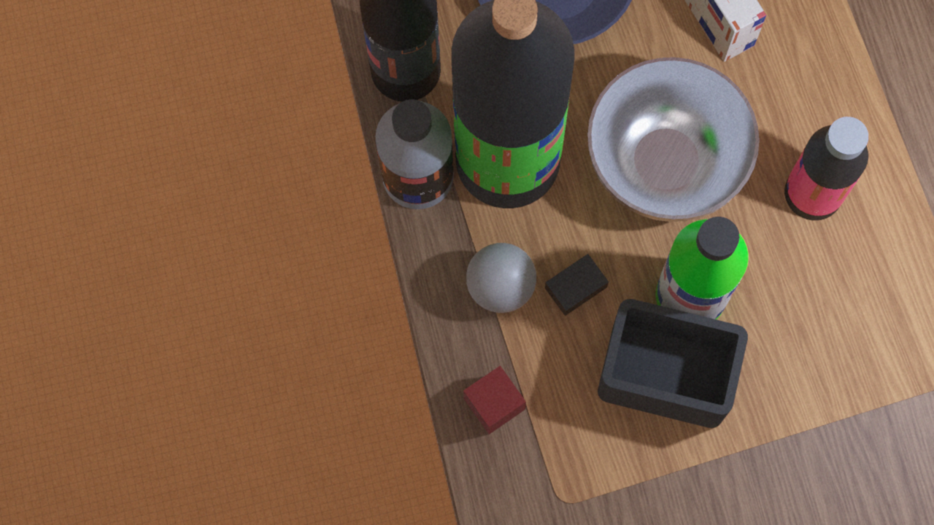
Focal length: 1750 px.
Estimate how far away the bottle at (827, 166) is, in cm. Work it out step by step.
True size ≈ 4.8 cm
Edge pixels: (801, 151), (855, 183)
Apparent size = √((855 - 801)² + (183 - 151)²) = 63 px
Distance = focal length × true size / apparent size = 1750 × 4.8 / 63 = 133.3 cm
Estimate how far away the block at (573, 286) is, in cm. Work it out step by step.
True size ≈ 4.5 cm
Edge pixels: (553, 300), (599, 269)
Apparent size = √((599 - 553)² + (300 - 269)²) = 55 px
Distance = focal length × true size / apparent size = 1750 × 4.5 / 55 = 143.2 cm
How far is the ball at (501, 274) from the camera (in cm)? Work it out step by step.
True size ≈ 5.5 cm
Edge pixels: (501, 243), (501, 312)
Apparent size = 312 - 243 = 69 px
Distance = focal length × true size / apparent size = 1750 × 5.5 / 69 = 139.5 cm
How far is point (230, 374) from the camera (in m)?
2.31
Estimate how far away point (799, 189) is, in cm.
140.6
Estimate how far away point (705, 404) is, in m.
1.35
